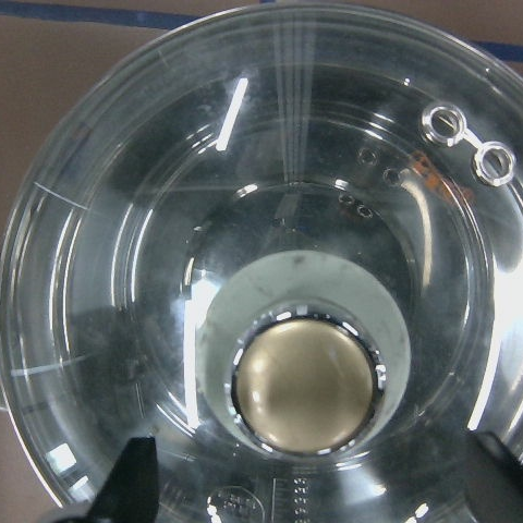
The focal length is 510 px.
Query: Would the horizontal pixel coordinate of the centre be smaller than that of the lid located at (136,217)?
Result: No
Query: To crop the lid located at (136,217) out of the photo while keeping the tan knob located at (306,387), which edge should you trim from: bottom or top?
Result: Top
Query: As a shutter curtain closes across the frame starting from the right, which is hidden last, the tan knob located at (306,387) or the lid located at (136,217)?
Result: The lid
